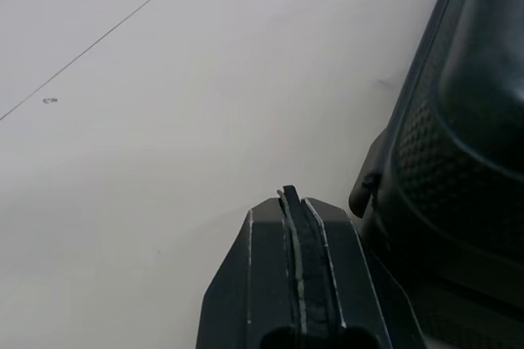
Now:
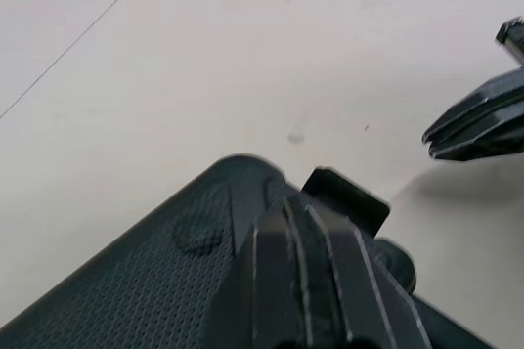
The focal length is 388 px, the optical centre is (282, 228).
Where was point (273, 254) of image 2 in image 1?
on the gripper
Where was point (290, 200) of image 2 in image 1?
on the gripper
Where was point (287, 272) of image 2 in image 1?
on the gripper
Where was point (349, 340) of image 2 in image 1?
on the gripper
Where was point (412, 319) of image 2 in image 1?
on the gripper
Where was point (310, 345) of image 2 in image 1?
on the gripper
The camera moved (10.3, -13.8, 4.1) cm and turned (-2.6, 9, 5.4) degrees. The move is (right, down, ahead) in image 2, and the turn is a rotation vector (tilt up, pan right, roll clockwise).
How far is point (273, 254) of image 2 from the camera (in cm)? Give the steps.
Match in image 1: it moves with the camera, so can't triangulate
Depth by eye ≈ 6.5 cm
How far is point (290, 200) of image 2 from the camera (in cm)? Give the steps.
Match in image 1: it moves with the camera, so can't triangulate
Depth by eye ≈ 9.5 cm
